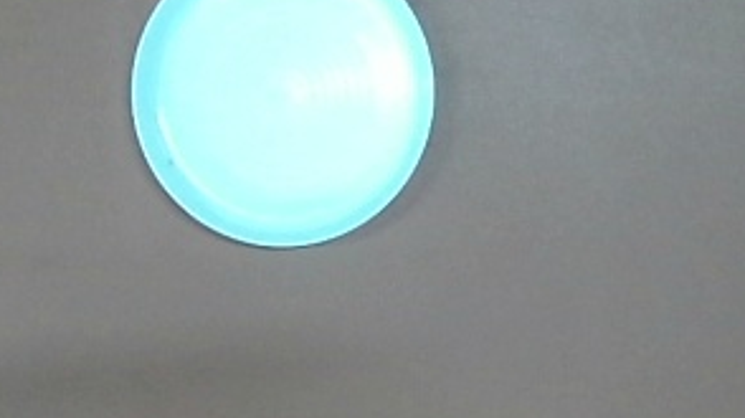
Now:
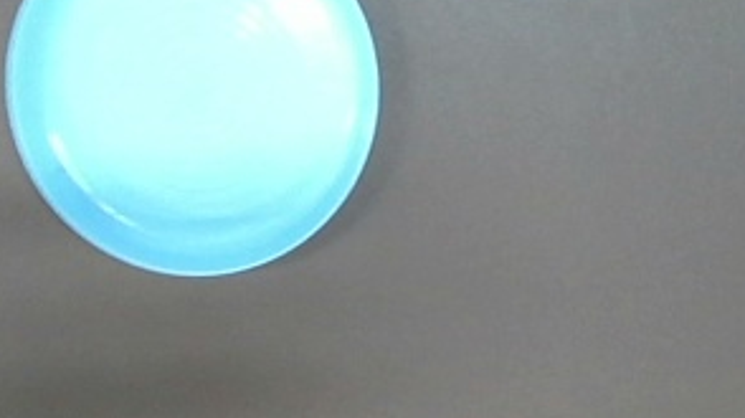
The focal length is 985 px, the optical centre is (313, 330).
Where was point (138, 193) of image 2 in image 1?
[234, 182]
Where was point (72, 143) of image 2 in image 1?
[180, 140]
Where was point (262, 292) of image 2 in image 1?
[337, 264]
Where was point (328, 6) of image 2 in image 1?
[391, 24]
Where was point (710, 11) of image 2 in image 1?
[704, 22]
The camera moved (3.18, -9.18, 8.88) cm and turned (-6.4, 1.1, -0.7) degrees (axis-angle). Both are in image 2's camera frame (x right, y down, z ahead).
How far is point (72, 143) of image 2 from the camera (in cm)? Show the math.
Same point in image 1: (180, 140)
Lens distortion: small
With the camera's turn undone = (180, 140) rotated by (6.4, -1.1, 0.7) degrees = (160, 20)
Parallax in y = 20 - 143 = -123 px
Pixels from centre = 20 - 330 = -310 px
Depth = (focal length * move down - pixels from centre * move ahead) / parallax = (985 * (-9.18) - (-310) * 8.88) / (-123) = (-9042.3 - (-2752.8)) / (-123) = -6289.5 / (-123) = 51.1 cm
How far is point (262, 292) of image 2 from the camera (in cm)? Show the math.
Same point in image 1: (337, 264)
Lens distortion: small
With the camera's turn undone = (337, 264) rotated by (6.4, -1.1, 0.7) degrees = (320, 152)
Parallax in y = 152 - 292 = -140 px
Pixels from centre = 152 - 330 = -178 px
Depth = (focal length * move down - pixels from centre * move ahead) / parallax = (985 * (-9.18) - (-178) * 8.88) / (-140) = (-9042.3 - (-1580.64)) / (-140) = -7461.66 / (-140) = 53.3 cm
